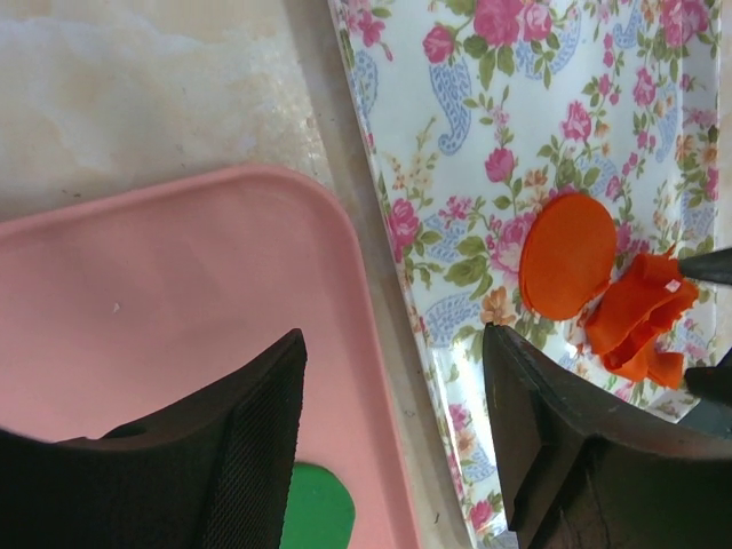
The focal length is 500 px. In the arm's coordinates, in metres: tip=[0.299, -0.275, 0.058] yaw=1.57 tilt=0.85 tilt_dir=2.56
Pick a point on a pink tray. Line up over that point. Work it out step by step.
Pink tray: at (92, 305)
Going straight down, the gripper lands at: (347, 311)
Error right in the image ~ -0.078 m
Error up in the image ~ 0.012 m
Image right, in the arm's axes = (cos(yaw), sin(yaw)) = (cos(1.57), sin(1.57)) = (0.001, 1.000)
Image up, in the arm's axes = (-sin(yaw), cos(yaw)) = (-1.000, 0.001)
Move = error right * image right + error up * image up = -0.078 * (0.001, 1.000) + 0.012 * (-1.000, 0.001) = (-0.012, -0.078) m
New position = tip + move = (0.299, -0.275) + (-0.012, -0.078) = (0.287, -0.353) m
Length of the move = sqrt((-0.012)**2 + (-0.078)**2) = 0.079 m
Lined up to begin with (within 0.02 m)? 0.079 >= 0.02, so no
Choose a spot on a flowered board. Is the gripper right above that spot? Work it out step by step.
Flowered board: at (530, 100)
Going straight down, the gripper lands at: (347, 311)
Error right in the image ~ 0.086 m
Error up in the image ~ 0.080 m
Image right, in the arm's axes = (cos(yaw), sin(yaw)) = (cos(1.57), sin(1.57)) = (0.001, 1.000)
Image up, in the arm's axes = (-sin(yaw), cos(yaw)) = (-1.000, 0.001)
Move = error right * image right + error up * image up = 0.086 * (0.001, 1.000) + 0.080 * (-1.000, 0.001) = (-0.080, 0.086) m
New position = tip + move = (0.299, -0.275) + (-0.080, 0.086) = (0.219, -0.189) m
Length of the move = sqrt((-0.080)**2 + 0.086**2) = 0.117 m
Lined up (within 0.02 m)? 0.117 >= 0.02, so no
